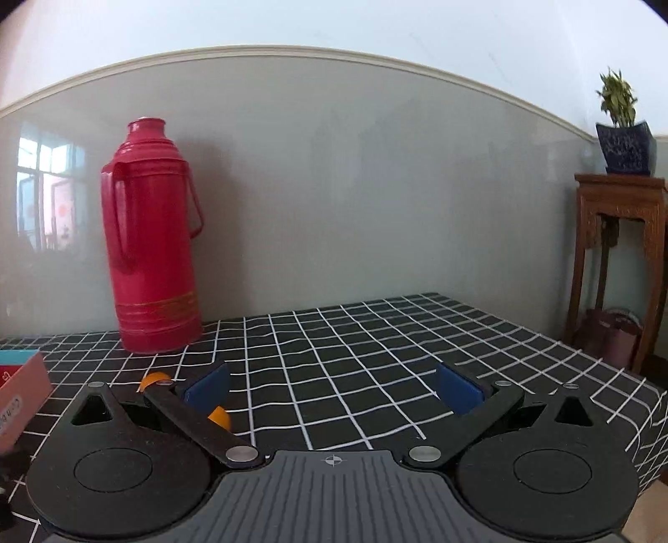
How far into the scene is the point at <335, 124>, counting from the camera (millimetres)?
Estimated at 570 mm.

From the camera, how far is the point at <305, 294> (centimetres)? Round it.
Close to 62 cm.

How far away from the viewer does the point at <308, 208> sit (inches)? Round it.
That's 23 in.

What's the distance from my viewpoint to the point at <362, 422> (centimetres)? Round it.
27 cm, roughly.

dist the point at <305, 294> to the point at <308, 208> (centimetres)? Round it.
Roughly 17 cm.

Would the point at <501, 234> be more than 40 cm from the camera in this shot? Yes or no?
Yes

